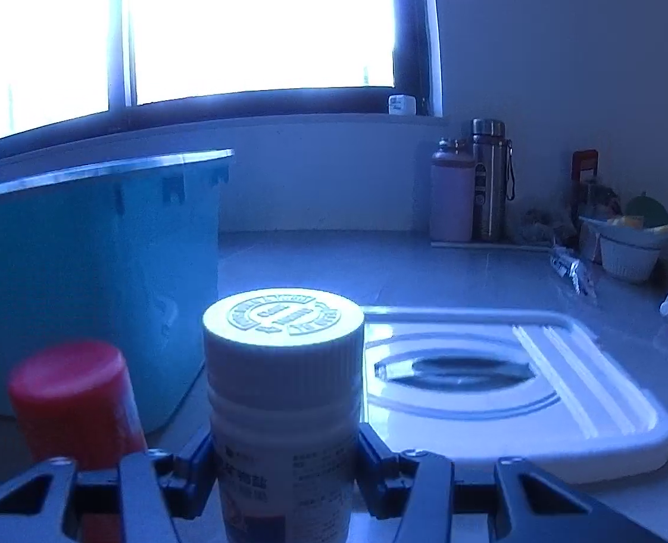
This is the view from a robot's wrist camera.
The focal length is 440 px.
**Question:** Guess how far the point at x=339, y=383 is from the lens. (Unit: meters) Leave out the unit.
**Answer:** 0.095

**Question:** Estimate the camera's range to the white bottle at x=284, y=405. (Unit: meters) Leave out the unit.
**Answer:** 0.090

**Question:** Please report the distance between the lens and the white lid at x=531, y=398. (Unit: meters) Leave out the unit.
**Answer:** 0.280

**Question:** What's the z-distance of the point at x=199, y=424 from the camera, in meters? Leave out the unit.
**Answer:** 0.275

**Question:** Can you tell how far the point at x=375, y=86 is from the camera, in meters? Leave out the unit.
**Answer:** 0.957

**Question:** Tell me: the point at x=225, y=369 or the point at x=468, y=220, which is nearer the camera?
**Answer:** point at x=225, y=369

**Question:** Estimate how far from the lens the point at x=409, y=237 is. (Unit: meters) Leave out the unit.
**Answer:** 0.831

